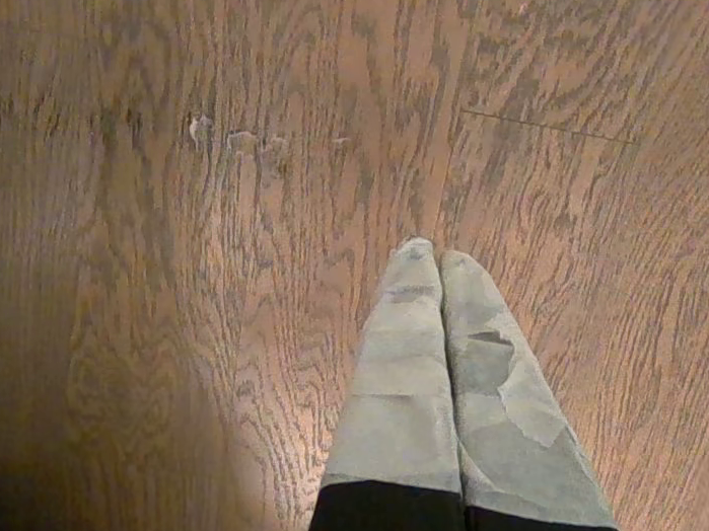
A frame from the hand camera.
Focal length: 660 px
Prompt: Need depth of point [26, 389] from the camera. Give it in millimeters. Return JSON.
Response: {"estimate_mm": 536}

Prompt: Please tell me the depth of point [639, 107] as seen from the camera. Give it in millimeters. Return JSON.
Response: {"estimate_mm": 476}

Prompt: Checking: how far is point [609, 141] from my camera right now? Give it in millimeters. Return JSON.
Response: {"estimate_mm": 482}

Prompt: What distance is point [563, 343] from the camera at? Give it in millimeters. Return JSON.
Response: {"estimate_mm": 520}

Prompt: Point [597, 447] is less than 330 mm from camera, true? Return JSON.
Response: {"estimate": false}

